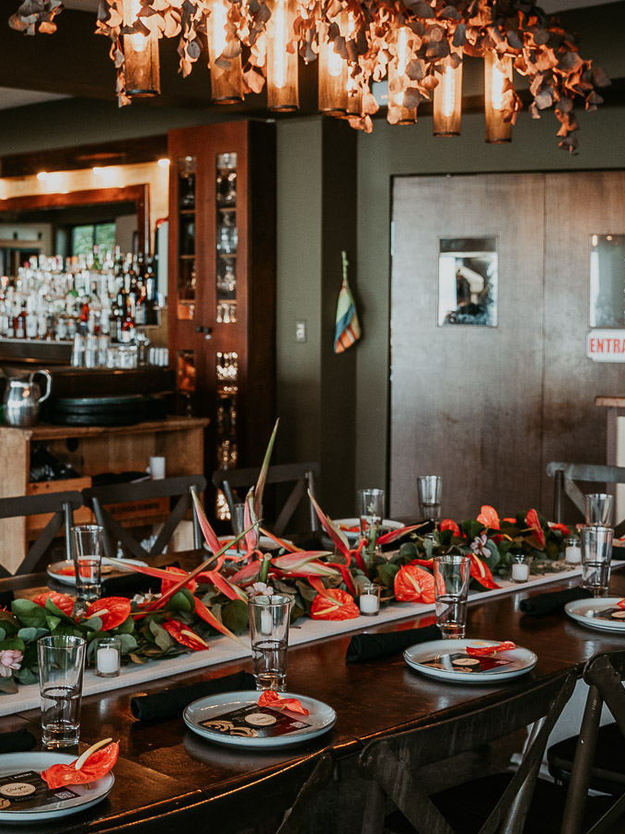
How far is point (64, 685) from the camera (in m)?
1.981
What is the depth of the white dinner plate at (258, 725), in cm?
216.0
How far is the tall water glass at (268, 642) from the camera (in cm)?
231.6
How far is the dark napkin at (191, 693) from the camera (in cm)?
226.8
